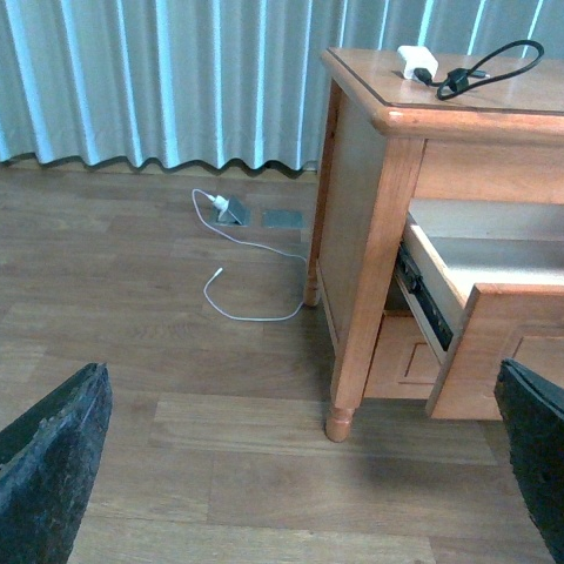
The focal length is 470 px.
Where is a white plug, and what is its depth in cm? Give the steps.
Location: (416, 58)
Endpoints: (404, 62), (437, 62)
Span in the image = 437 - 404 = 33 px
Physical span ~ 3.6 cm
Distance = focal length * physical span / span in the image = 470 * 3.6 / 33 = 51.3 cm
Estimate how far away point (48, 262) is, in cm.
116.1
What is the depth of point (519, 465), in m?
0.089
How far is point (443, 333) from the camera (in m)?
0.417
